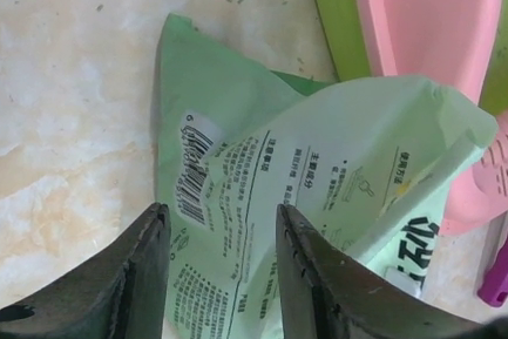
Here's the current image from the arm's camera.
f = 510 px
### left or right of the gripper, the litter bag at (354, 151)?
Right

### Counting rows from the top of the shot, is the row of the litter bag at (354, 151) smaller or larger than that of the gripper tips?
Smaller

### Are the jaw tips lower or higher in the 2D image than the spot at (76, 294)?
Higher

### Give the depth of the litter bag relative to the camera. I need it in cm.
25.0 centimeters

